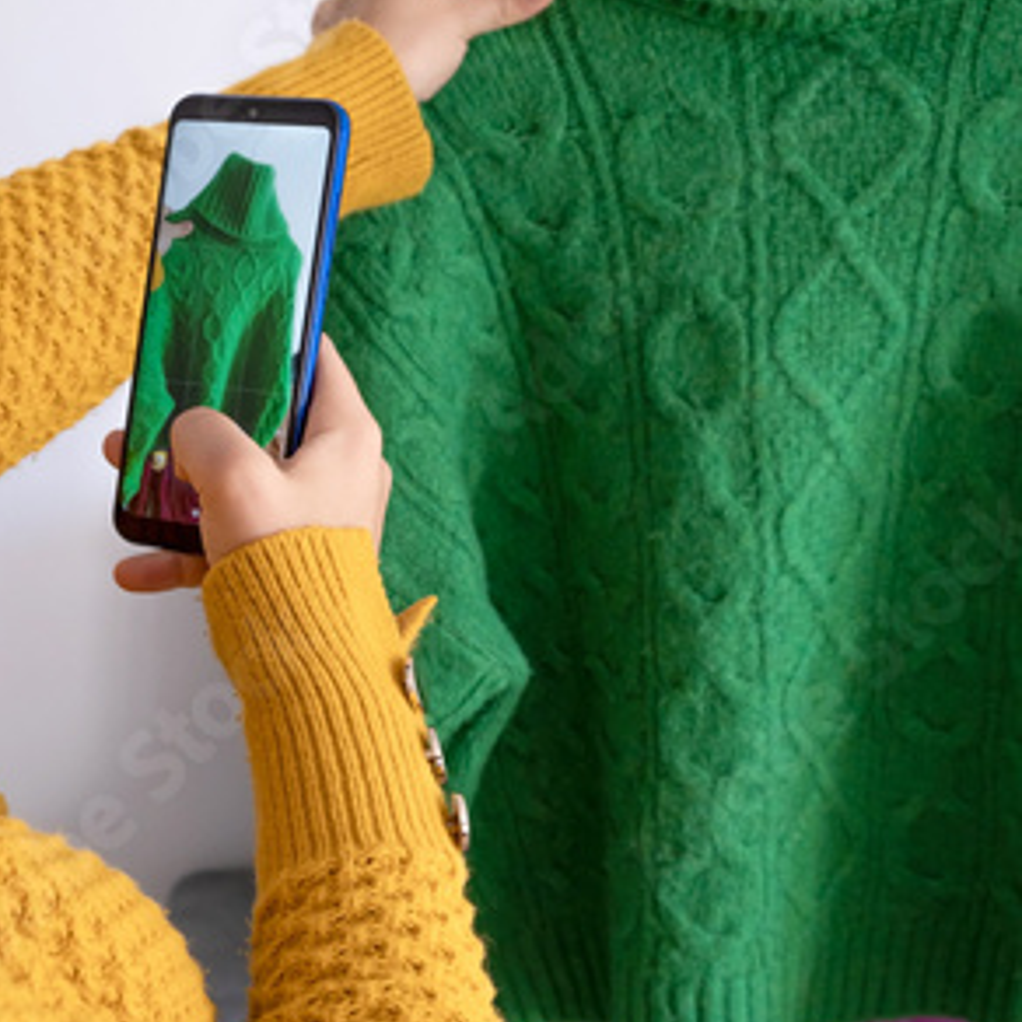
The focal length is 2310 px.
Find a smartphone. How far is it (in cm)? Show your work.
Location: (229, 292)
Opposite edges: (162, 544), (281, 99)
Apparent size = sqrt((281 - 162)^2 + (544 - 99)^2) = 461 px
True size ≈ 15.0 cm
Distance = focal length * true size / apparent size = 2310 * 15.0 / 461 = 75.2 cm
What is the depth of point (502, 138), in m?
0.837
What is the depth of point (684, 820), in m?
0.863
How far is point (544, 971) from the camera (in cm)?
97.4
